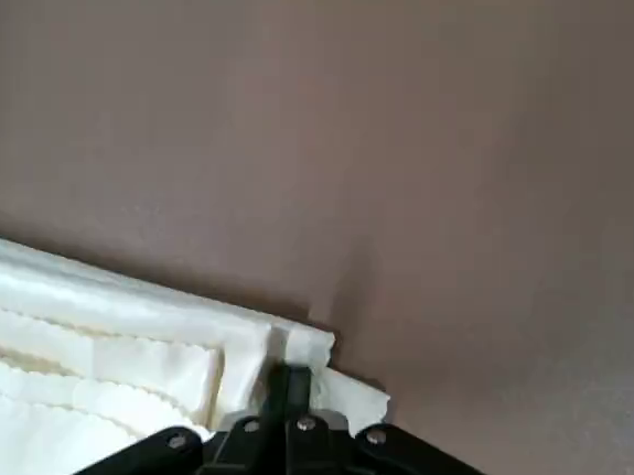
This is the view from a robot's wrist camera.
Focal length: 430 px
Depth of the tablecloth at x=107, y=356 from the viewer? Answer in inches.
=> roughly 6.2 inches
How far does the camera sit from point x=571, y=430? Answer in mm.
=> roughly 140 millimetres
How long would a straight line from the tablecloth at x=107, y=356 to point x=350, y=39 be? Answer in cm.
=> roughly 14.3 centimetres
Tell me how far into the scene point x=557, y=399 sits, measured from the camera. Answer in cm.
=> roughly 14.0 centimetres
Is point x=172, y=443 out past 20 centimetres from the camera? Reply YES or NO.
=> NO
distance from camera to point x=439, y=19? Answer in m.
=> roughly 0.136 metres
